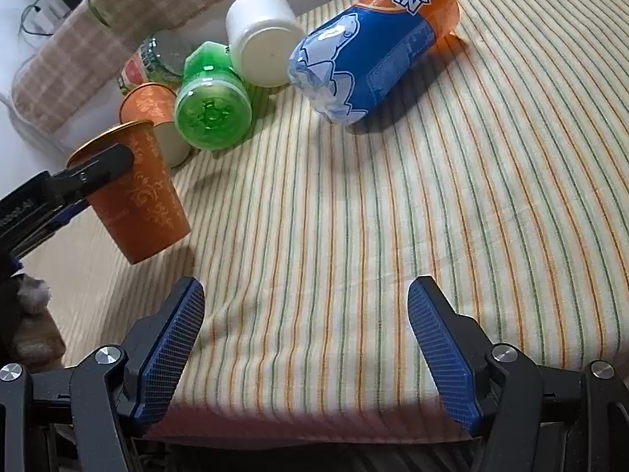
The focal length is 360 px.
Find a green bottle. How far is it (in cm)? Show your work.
Location: (213, 104)
Endpoints: (174, 111), (243, 84)
Apparent size = √((243 - 174)² + (111 - 84)²) = 74 px
Actual size ≈ 6.0 cm
Depth = focal length × actual size / apparent size = 360 × 6.0 / 74 = 29.2 cm
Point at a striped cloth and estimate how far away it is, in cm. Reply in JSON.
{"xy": [560, 163], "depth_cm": 15.3}
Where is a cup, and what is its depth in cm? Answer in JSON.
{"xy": [141, 211], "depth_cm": 21.3}
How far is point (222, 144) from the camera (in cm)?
30.5
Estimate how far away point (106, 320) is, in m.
0.27
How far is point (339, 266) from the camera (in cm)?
19.0
